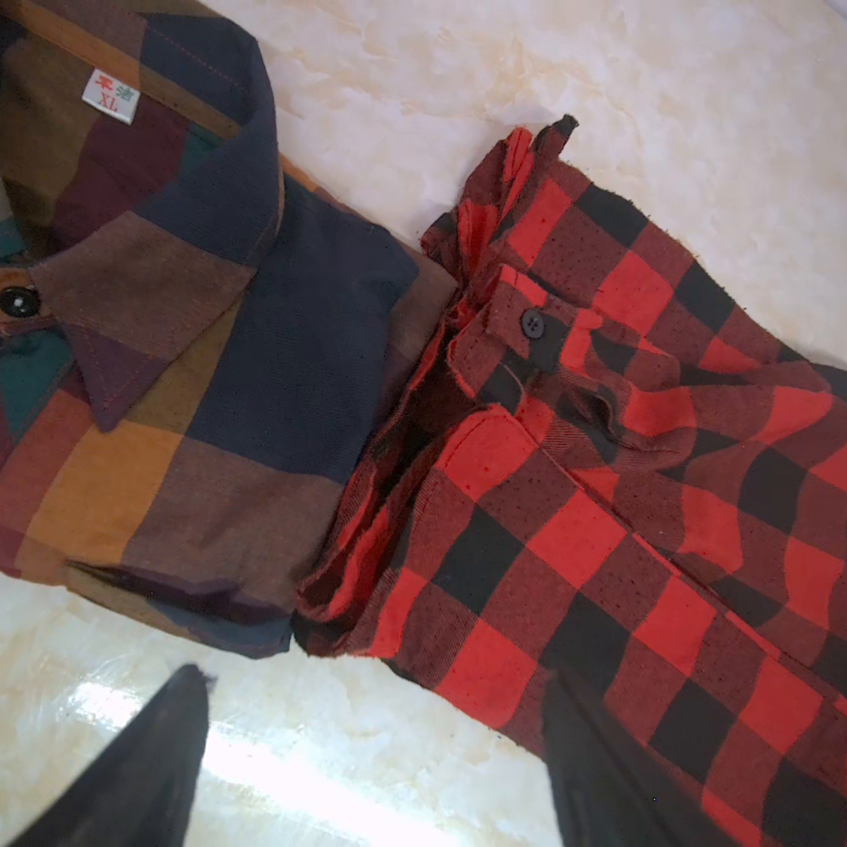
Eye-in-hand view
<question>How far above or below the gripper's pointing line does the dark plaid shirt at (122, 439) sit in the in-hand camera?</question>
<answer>up 0.2 cm</answer>
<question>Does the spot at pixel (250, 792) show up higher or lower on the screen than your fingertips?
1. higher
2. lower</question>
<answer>2.</answer>
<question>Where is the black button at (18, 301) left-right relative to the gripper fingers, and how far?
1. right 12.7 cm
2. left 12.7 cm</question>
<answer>2.</answer>
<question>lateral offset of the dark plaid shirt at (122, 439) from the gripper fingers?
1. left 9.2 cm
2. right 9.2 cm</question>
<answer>1.</answer>
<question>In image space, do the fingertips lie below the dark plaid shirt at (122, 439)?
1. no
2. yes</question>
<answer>2.</answer>
